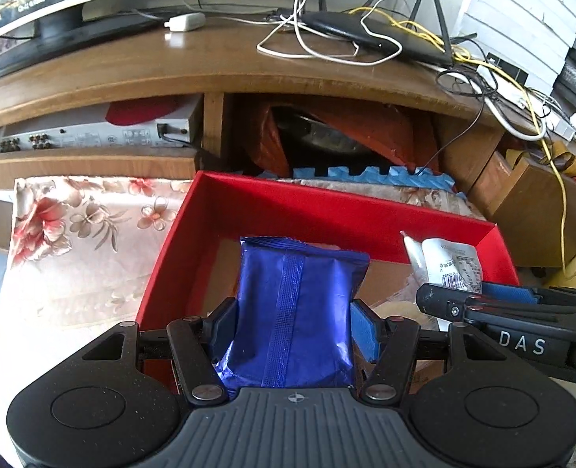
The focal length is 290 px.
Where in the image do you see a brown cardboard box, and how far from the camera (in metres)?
[541,204], 0.341 metres

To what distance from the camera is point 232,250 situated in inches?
10.29

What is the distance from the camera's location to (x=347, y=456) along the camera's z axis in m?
0.041

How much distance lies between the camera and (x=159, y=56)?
0.251 m

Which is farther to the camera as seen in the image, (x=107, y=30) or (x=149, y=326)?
(x=107, y=30)

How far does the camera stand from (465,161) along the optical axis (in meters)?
0.438

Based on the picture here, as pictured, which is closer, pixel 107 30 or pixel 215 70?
pixel 215 70

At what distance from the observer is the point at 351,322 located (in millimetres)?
135

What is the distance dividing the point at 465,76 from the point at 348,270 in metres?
0.350

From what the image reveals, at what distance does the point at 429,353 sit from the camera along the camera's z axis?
0.283ft

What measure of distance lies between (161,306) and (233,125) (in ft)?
0.814

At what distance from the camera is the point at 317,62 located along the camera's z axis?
26.7 centimetres

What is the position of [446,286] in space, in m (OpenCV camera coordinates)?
(0.097, 0.032, 0.160)

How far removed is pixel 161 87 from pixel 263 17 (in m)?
0.352

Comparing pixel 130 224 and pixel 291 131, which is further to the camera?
pixel 291 131

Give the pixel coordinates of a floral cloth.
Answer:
(80, 232)

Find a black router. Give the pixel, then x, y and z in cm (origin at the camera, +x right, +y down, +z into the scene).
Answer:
(349,26), at (8.6, -30.0, 34.1)

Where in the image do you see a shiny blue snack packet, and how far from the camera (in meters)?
[297, 307], 0.142 meters

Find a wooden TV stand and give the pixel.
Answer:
[218,66]

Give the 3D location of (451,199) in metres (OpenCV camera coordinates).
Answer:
(0.209, -0.045, 0.335)

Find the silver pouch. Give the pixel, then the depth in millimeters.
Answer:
(448, 261), 167 millimeters

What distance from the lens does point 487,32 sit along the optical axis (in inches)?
17.26

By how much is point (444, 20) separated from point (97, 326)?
2.042 feet
